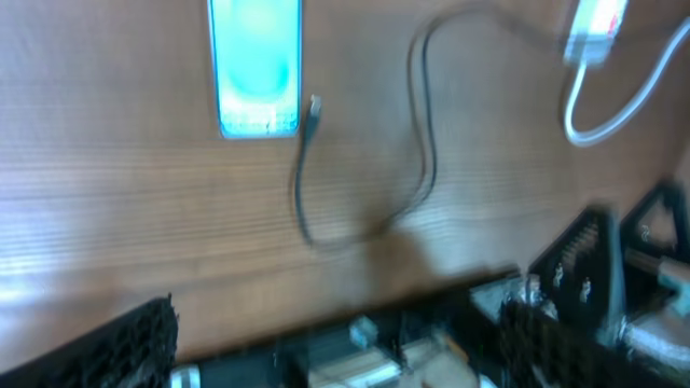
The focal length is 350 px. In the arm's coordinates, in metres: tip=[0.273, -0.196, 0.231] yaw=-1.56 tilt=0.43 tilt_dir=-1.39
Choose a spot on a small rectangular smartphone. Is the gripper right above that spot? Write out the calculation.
Small rectangular smartphone: pixel (254, 26)
Where the gripper would land: (228, 135)
Error right in the image ≈ 0.029 m
Error up in the image ≈ 0.088 m
Image right, in the arm's axes = (cos(yaw), sin(yaw)) = (cos(-1.56), sin(-1.56)) = (0.011, -1.000)
Image up, in the arm's axes = (-sin(yaw), cos(yaw)) = (1.000, 0.011)
Move = error right × image right + error up × image up = 0.029 × (0.011, -1.000) + 0.088 × (1.000, 0.011) = (0.088, -0.028) m
Target = tip + move = (0.273, -0.196) + (0.088, -0.028) = (0.361, -0.224) m
Length of the move = √(0.088² + (-0.028)²) = 0.092 m
Lined up (within 0.02 m)? 0.092 ≥ 0.02, so no
